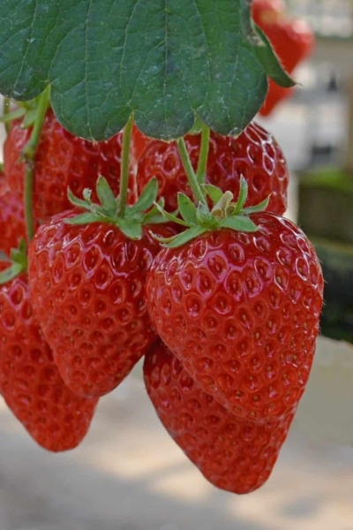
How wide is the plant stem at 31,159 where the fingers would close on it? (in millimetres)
3 millimetres

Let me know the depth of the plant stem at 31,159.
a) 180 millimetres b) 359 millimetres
b

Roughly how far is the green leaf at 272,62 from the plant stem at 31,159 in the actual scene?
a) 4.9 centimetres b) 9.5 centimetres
b

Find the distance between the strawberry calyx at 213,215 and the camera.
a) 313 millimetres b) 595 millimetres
a

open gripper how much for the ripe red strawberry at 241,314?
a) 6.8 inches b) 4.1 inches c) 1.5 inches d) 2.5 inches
c

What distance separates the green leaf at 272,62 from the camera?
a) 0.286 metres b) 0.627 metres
a

